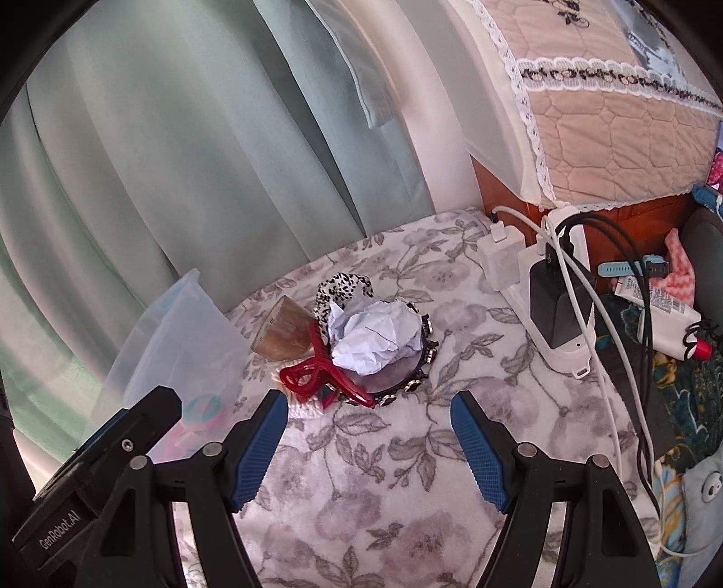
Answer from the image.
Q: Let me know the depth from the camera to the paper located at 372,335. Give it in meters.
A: About 0.233 m.
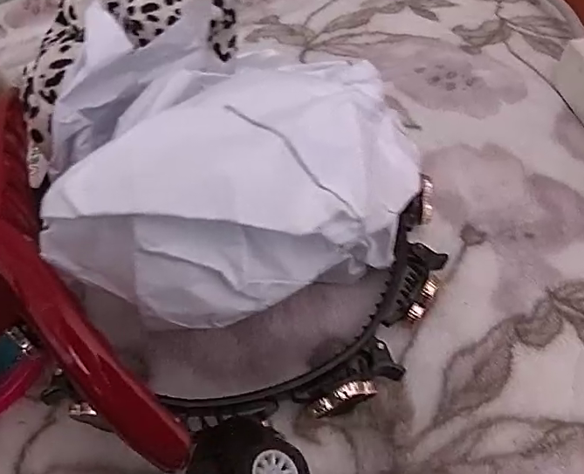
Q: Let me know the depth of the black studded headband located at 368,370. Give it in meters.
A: About 0.128 m.
